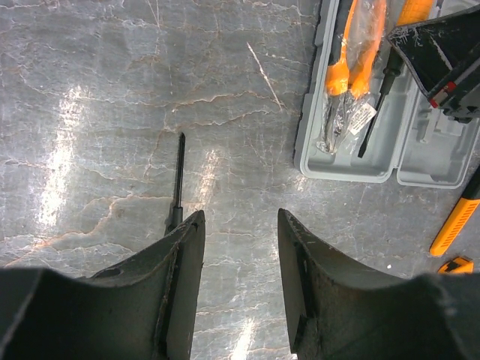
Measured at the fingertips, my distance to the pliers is 7.3 in.
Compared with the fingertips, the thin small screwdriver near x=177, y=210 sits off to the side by 2.3 in left.
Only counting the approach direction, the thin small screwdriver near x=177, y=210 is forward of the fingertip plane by 2.7 in.
